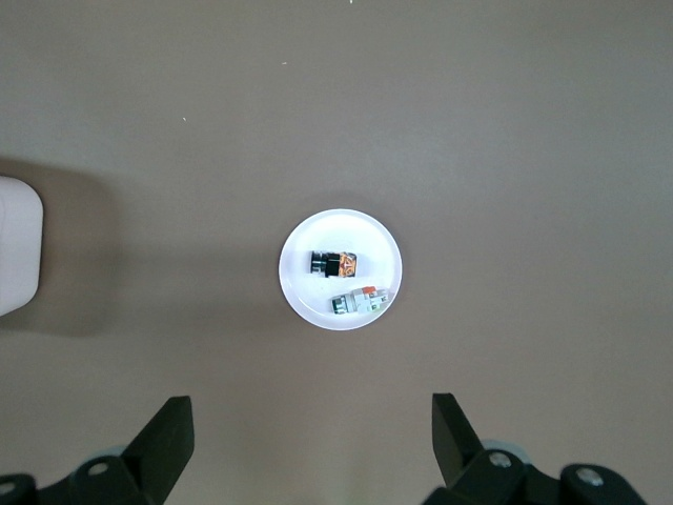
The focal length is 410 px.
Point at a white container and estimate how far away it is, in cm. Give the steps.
Position in the image: (19, 200)
Edge pixels: (21, 182), (21, 305)
Apparent span = 305 - 182 = 123 px
Actual span ~ 17.7 cm
Depth = focal length * actual span / apparent span = 410 * 17.7 / 123 = 59.0 cm
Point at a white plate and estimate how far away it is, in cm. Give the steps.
Position in the image: (338, 230)
Edge pixels: (297, 312), (383, 227)
Apparent span = sqrt((383 - 297)**2 + (312 - 227)**2) = 121 px
Actual span ~ 18.4 cm
Depth = focal length * actual span / apparent span = 410 * 18.4 / 121 = 62.3 cm
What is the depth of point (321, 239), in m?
0.618
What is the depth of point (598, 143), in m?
0.611
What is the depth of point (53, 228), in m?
0.614
